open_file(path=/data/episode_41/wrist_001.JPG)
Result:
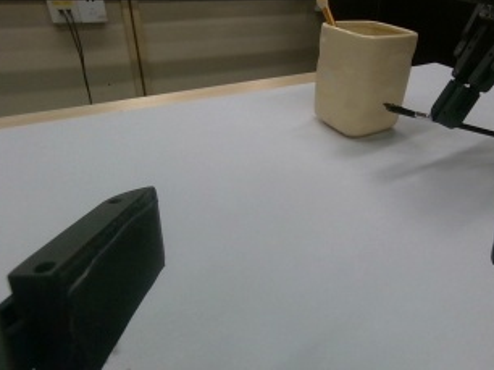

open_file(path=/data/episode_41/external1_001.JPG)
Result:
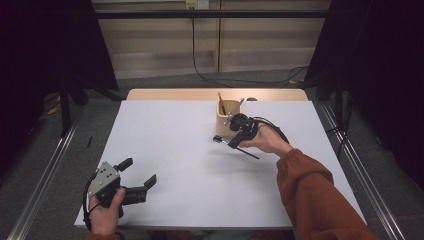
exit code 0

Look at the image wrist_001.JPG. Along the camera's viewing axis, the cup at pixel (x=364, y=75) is 14 inches out.
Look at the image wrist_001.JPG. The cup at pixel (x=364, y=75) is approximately 4 inches in width.
